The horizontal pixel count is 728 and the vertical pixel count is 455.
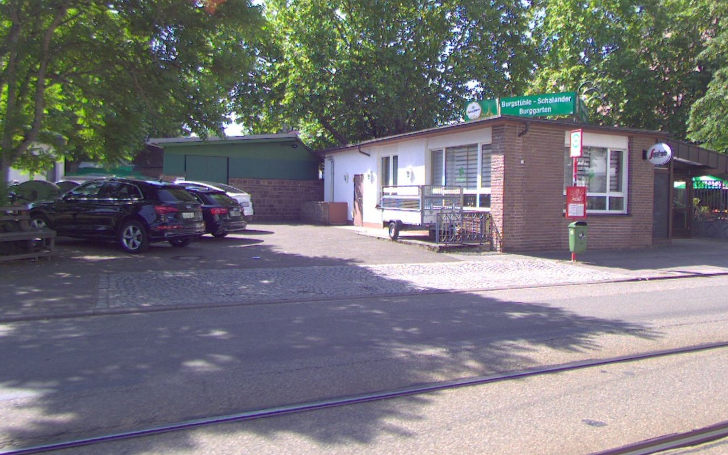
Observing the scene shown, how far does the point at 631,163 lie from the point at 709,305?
31.5 feet

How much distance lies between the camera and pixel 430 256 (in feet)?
41.9

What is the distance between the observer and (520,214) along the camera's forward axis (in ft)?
48.4

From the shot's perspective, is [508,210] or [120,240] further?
[508,210]

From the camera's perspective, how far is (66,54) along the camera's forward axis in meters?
15.7

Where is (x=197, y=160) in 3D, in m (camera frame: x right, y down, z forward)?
(-7.50, -2.89, 24.63)

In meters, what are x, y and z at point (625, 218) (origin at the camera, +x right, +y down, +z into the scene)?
(7.79, -0.27, 16.52)

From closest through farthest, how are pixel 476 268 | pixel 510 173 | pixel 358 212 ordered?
1. pixel 476 268
2. pixel 510 173
3. pixel 358 212

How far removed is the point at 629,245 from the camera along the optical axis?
51.8 feet

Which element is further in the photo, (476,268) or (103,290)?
(476,268)

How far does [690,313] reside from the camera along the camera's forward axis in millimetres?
7426

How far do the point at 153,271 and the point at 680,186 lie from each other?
60.0ft

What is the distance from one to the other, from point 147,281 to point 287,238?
6.59m

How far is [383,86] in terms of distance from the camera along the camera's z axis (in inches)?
884

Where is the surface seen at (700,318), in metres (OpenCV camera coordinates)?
(4.32, 1.11, 7.17)

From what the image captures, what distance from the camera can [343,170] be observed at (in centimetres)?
2342

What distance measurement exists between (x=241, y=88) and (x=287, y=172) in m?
5.52

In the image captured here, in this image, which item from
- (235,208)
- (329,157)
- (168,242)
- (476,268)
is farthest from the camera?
(329,157)

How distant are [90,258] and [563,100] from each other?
12.2 meters

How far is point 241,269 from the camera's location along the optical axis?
1002 cm

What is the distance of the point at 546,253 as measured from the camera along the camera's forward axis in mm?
13960

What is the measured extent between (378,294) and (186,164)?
1833 cm

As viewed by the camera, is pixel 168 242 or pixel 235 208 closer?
pixel 168 242
